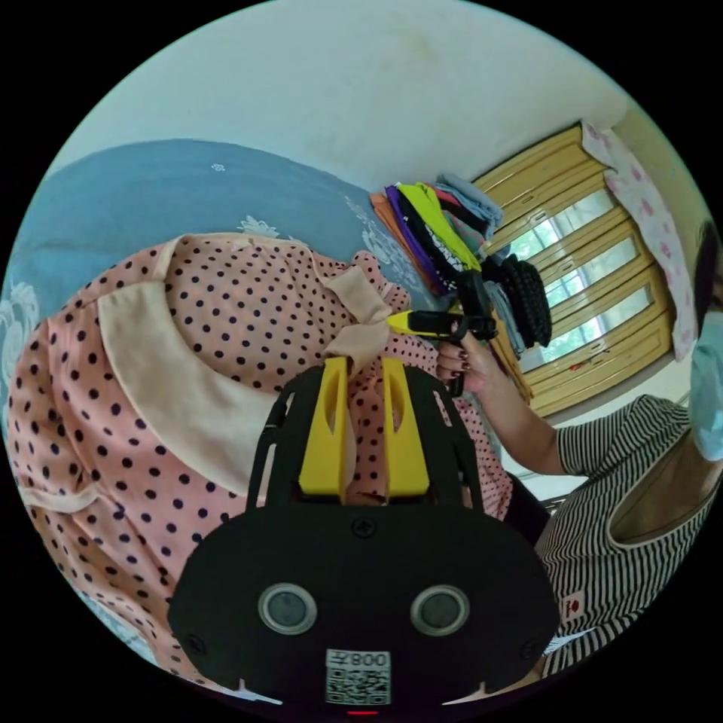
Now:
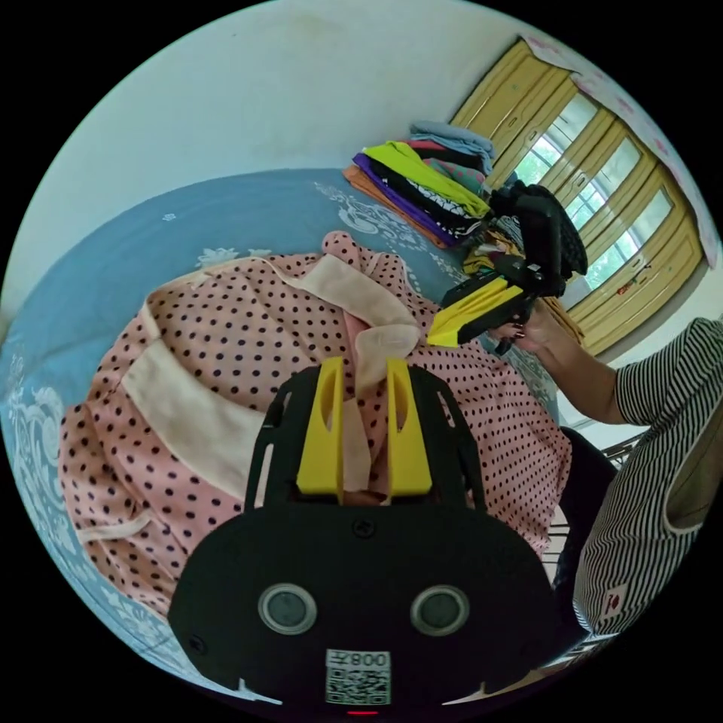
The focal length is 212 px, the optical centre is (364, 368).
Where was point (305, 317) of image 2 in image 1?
[329, 319]
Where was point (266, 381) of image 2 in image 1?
[291, 365]
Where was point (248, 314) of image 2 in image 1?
[283, 297]
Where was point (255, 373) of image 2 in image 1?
[282, 355]
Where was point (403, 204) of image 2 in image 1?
[413, 244]
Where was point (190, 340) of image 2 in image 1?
[222, 299]
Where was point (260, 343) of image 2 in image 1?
[289, 328]
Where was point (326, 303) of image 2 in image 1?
[347, 312]
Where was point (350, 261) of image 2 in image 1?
[372, 281]
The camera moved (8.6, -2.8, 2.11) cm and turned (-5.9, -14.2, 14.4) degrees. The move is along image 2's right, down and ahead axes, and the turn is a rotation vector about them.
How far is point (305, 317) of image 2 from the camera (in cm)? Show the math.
Match in image 1: (329, 319)
Lens distortion: small
Without the rotation = (329, 319) rotated by (5.9, 14.2, -14.4) degrees = (367, 300)
Parallax in x = 367 − 305 = 62 px
Pixels from centre = 367 − 364 = 3 px
Depth = (focal length × move right − pixels from centre × move ahead) / parallax = (212 × 8.6 − 3 × 2.11) / 62 = (1823.2 − 6.33) / 62 = 1816.87 / 62 = 29.3 cm
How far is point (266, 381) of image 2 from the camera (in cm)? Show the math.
Match in image 1: (291, 365)
Lens distortion: too large to triangulate
Estimated depth ≈ 22.3 cm
